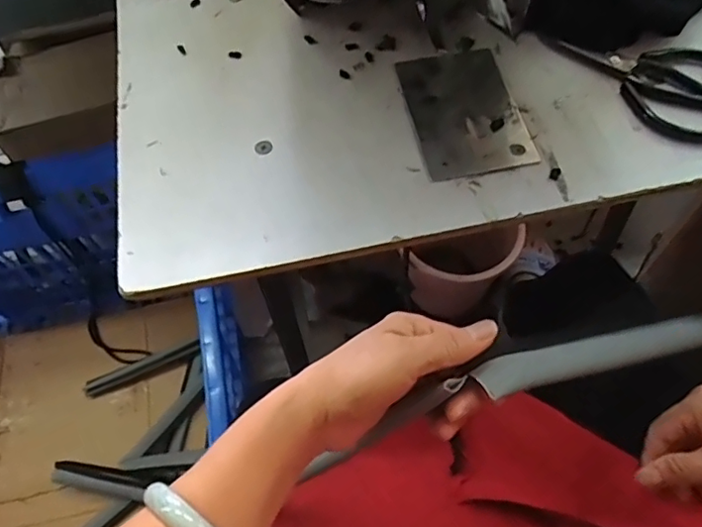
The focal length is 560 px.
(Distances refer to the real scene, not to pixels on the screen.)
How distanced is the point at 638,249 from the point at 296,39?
0.87 meters

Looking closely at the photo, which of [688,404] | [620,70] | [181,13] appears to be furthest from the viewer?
[181,13]

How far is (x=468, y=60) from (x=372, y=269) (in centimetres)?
61.8

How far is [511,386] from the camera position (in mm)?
329

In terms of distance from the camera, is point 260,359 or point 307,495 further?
point 260,359

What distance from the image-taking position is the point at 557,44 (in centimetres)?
52.7

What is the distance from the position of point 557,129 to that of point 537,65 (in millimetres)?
72

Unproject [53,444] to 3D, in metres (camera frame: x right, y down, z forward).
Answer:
(-0.527, 0.321, 1.025)

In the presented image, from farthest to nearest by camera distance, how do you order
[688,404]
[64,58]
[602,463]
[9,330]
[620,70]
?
[9,330]
[64,58]
[620,70]
[602,463]
[688,404]

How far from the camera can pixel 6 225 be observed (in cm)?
92.7

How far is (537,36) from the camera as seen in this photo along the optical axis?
0.53 metres

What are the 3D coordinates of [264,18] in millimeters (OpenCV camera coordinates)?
(-85, -243, 563)

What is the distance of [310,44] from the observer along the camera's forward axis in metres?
0.54

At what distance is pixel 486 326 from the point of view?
32.6cm

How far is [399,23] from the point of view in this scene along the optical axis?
1.796 ft

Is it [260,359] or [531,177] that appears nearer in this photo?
[531,177]

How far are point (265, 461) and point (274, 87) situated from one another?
1.126ft

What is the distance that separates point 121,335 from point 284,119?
0.76m

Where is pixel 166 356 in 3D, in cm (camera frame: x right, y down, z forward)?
(-34.7, 17.5, 108.2)

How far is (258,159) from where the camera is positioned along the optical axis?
0.48 m

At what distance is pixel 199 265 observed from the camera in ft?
1.43

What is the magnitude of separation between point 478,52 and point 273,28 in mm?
200

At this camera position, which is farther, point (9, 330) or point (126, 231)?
point (9, 330)
